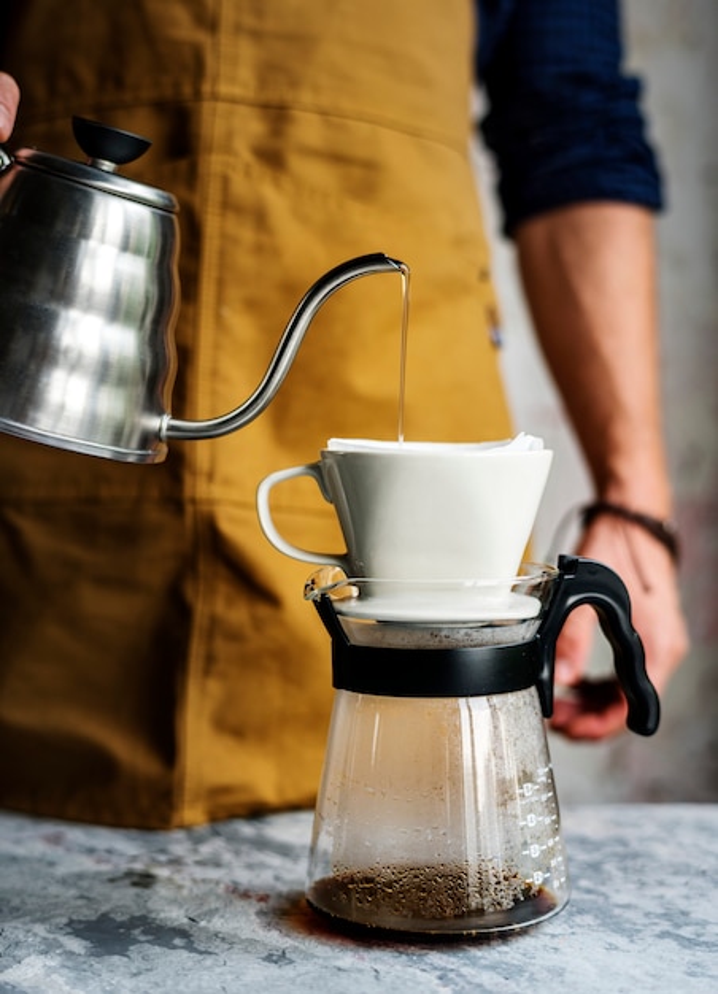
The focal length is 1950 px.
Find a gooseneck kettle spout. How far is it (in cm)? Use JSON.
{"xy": [285, 348], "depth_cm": 97.0}
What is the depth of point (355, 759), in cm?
99.4
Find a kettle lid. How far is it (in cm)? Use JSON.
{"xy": [102, 164], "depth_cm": 94.4}
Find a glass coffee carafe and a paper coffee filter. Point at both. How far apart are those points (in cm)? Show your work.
Glass coffee carafe: at (453, 745), depth ≈ 97.6 cm
Paper coffee filter: at (434, 446), depth ≈ 99.2 cm
Difference across the image ≈ 15.0 cm
Depth difference = 99.2 − 97.6 = 1.6 cm
Distance = √(difference across the image² + depth difference²) = √(15.0² + 1.6²) = 15.1 cm
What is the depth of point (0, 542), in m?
1.311
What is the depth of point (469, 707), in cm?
97.9
